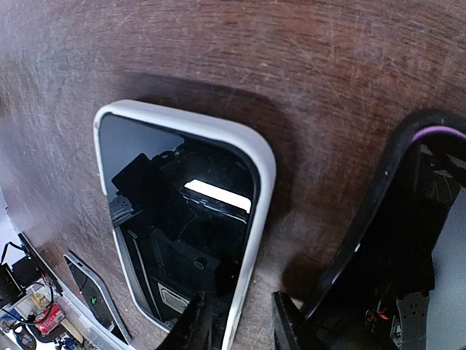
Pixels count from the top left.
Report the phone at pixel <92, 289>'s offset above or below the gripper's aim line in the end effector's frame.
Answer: 0.113 metres down
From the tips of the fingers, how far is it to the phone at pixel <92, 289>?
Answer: 0.210 metres
